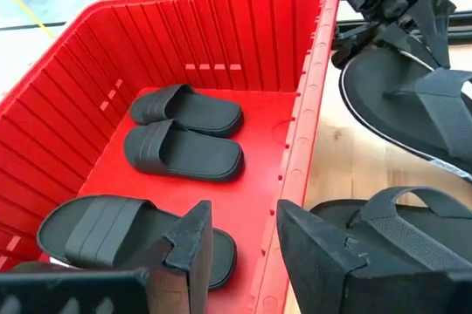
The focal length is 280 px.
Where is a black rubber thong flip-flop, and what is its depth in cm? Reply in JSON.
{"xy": [405, 99], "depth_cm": 31.3}
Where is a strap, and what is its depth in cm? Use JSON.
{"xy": [94, 243], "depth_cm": 33.5}
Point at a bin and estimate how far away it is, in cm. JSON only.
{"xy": [244, 48], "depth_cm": 46.7}
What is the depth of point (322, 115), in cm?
49.2
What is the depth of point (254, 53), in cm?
46.8
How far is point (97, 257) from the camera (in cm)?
32.4
